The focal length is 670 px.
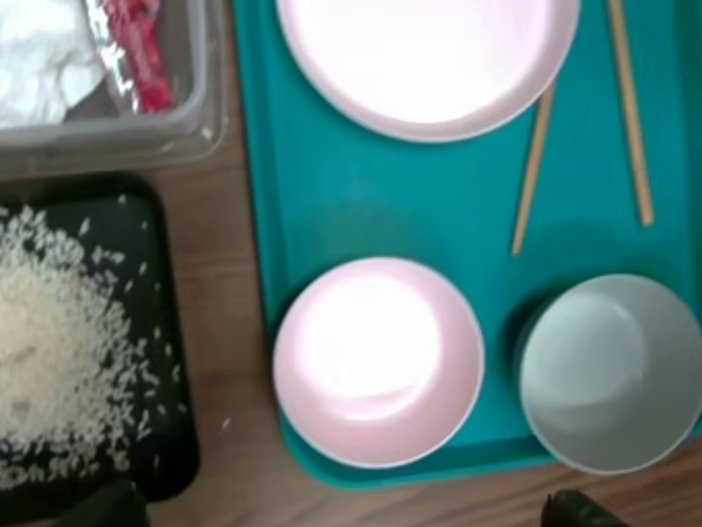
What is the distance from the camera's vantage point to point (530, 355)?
43.5 cm

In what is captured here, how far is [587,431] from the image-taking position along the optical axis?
43.2cm

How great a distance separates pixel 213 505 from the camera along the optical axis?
417mm

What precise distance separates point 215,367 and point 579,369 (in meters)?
0.237

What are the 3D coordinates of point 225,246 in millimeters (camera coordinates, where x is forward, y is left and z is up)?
(415, 78, 11)

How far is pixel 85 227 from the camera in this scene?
40.1cm

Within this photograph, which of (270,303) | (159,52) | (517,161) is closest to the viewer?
(159,52)

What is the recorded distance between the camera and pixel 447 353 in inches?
16.25

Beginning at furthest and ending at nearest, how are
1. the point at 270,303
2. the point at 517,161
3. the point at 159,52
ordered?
the point at 517,161
the point at 270,303
the point at 159,52

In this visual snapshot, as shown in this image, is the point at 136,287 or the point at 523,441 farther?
the point at 523,441

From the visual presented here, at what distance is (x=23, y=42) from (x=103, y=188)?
90 mm

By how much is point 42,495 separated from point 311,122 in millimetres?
280

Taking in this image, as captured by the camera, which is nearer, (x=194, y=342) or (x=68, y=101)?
(x=68, y=101)

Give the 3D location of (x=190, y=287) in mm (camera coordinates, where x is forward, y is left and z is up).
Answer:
(414, 99, -15)

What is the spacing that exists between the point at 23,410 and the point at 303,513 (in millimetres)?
183

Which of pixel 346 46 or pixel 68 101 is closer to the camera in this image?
pixel 68 101

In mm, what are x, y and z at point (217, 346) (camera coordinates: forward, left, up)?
(416, 83, -52)

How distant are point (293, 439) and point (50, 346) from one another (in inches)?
6.15

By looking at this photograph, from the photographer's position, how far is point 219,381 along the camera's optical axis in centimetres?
41.6

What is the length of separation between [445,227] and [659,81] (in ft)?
0.577

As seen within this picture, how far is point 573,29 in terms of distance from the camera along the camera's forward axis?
0.418 meters

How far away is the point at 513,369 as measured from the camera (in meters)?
0.418

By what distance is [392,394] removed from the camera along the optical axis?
0.422 m
